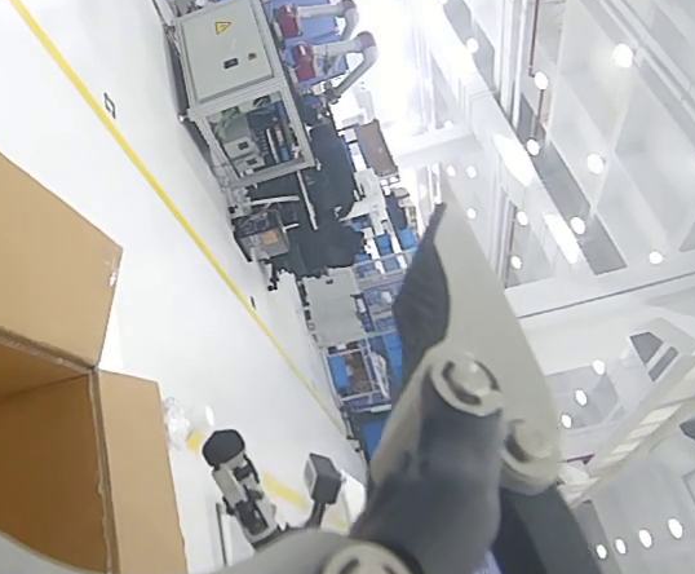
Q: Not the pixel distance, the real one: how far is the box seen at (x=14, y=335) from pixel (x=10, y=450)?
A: ~0.18 meters
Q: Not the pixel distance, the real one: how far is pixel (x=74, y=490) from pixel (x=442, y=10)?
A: ~6.91 meters
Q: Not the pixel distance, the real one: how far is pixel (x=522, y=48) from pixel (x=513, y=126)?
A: ~0.82 meters
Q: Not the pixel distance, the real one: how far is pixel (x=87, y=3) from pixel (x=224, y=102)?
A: ~1.46 meters
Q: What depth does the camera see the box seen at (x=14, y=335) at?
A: 0.42 meters from the camera.
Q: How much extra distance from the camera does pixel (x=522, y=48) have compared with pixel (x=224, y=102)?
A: Around 2.09 meters, I think.
